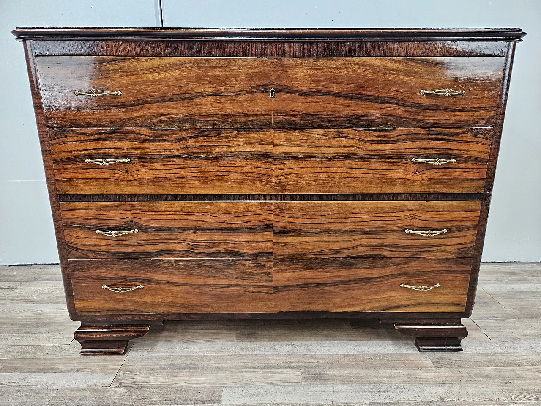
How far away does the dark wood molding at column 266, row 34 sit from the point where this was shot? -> 113.4 centimetres
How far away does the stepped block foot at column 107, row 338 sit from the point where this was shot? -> 133.0 centimetres
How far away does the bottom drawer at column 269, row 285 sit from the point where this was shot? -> 129.8 centimetres
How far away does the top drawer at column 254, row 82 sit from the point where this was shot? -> 116.3 centimetres
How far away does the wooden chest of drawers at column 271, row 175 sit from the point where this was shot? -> 121.5 centimetres
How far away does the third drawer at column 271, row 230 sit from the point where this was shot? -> 125.8 centimetres
